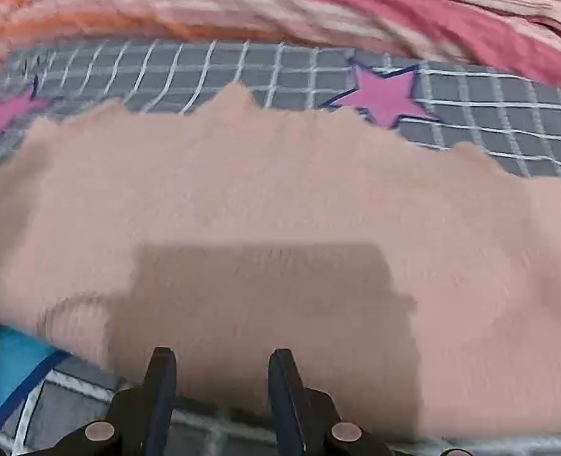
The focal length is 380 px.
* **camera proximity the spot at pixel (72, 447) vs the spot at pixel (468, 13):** the spot at pixel (72, 447)
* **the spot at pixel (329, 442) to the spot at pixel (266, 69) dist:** 40.7cm
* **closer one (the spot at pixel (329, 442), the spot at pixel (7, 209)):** the spot at pixel (329, 442)
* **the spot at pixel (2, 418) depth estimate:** 12.3cm
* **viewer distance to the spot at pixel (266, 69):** 41.1cm
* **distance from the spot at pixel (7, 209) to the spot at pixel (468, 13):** 49.2cm
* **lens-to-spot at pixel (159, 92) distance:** 41.2cm
